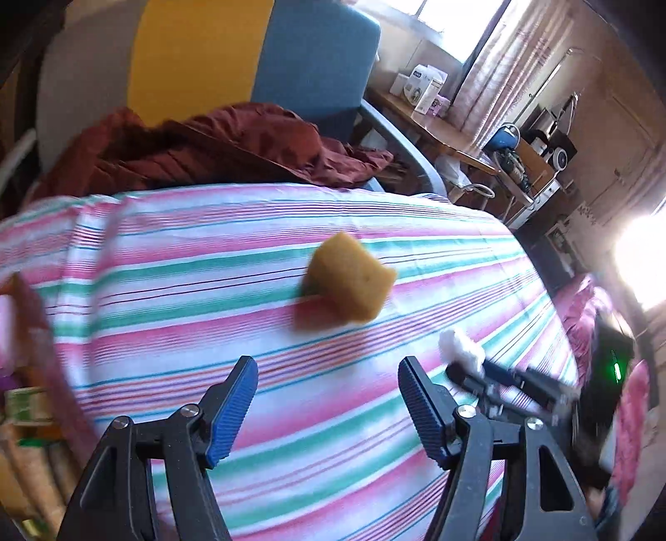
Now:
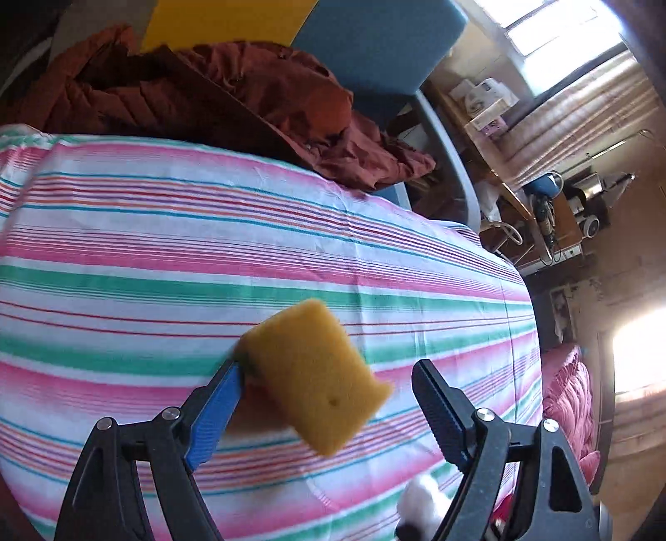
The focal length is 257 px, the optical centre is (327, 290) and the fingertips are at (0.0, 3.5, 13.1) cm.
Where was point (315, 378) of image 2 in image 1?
[353, 270]
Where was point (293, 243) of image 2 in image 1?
[315, 223]
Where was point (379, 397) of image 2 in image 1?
[392, 274]
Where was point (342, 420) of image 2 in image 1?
[375, 289]
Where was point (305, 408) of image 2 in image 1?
[352, 285]
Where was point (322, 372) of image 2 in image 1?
[355, 267]
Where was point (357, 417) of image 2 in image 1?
[383, 287]
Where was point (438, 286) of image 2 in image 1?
[419, 232]
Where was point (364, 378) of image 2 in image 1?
[380, 266]
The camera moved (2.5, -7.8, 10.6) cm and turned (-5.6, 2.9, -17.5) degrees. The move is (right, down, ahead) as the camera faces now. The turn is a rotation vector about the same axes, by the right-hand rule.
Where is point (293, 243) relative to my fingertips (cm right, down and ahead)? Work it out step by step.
Same point in image 1: (315, 223)
Lens distortion: small
Without the rotation = (315, 223) rotated by (5.6, -2.9, 17.5) degrees = (327, 193)
Parallax in y = 193 - 243 = -50 px
Pixels from centre = 193 - 290 = -97 px
Depth = (focal length * move down - pixels from centre * move ahead) / parallax = (257 * (-7.8) - (-97) * 10.6) / (-50) = (-2004.6 - (-1028.2)) / (-50) = -976.4 / (-50) = 19.5 cm
Right of the camera = (x - centre x) * depth / focal length = (293 - 327) * 19.5 / 257 = -2.6 cm
Down from the camera = (y - centre y) * depth / focal length = (243 - 290) * 19.5 / 257 = -3.6 cm
From the fingertips = (right, down, depth) - fingertips = (-2.6, -3.6, 19.5) - (0.0, 3.5, 13.1) = (-2.6, -7.1, 6.4) cm
Between the fingers? no
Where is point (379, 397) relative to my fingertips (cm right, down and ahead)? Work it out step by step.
Same point in image 1: (392, 274)
Lens distortion: small
Without the rotation = (392, 274) rotated by (5.6, -2.9, 17.5) degrees = (384, 268)
Parallax in y = 268 - 397 = -129 px
Pixels from centre = 268 - 290 = -22 px
Depth = (focal length * move down - pixels from centre * move ahead) / parallax = (257 * (-7.8) - (-22) * 10.6) / (-129) = (-2004.6 - (-233.2)) / (-129) = -1771.4 / (-129) = 13.7 cm
Right of the camera: about 3.0 cm
Down from the camera: about 6.2 cm
From the fingertips = (right, down, depth) - fingertips = (3.0, 6.2, 13.7) - (0.0, 3.5, 13.1) = (3.0, 2.7, 0.6) cm
Between the fingers? no
